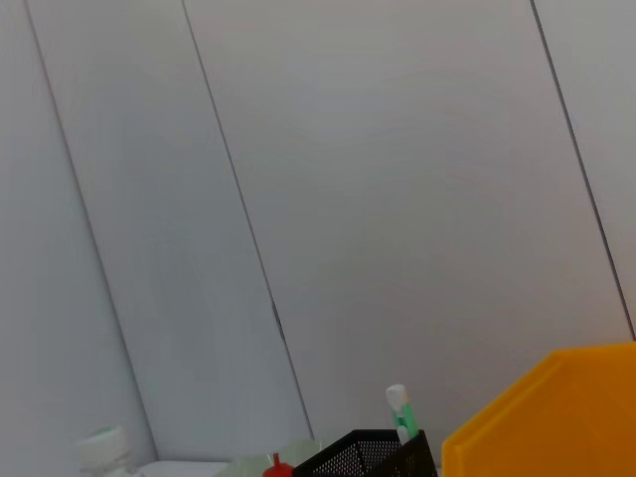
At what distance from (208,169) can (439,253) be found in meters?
0.35

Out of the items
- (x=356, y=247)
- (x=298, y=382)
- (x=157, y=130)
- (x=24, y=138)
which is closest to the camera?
(x=356, y=247)

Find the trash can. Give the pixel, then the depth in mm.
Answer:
(556,418), 446 mm

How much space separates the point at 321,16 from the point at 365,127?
0.412 ft

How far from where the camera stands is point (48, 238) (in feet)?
3.21

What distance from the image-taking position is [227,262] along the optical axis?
0.80 meters

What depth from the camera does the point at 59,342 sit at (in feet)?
3.15

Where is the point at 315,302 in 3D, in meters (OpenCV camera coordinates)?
(-0.011, 0.075, 0.709)

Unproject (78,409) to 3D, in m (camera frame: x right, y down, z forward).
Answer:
(-0.389, 0.269, 0.958)

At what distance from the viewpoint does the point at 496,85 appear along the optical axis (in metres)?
0.52

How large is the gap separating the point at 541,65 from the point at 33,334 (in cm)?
81.6

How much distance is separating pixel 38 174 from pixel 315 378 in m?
0.59

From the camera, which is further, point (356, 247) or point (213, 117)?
point (213, 117)

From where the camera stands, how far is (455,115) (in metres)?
0.55

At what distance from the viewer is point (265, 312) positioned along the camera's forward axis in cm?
77.1

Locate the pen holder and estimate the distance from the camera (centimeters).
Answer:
(363, 456), 47.1 centimeters

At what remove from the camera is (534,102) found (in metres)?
0.51

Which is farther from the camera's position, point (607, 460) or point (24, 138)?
point (24, 138)

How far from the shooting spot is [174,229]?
2.844 feet
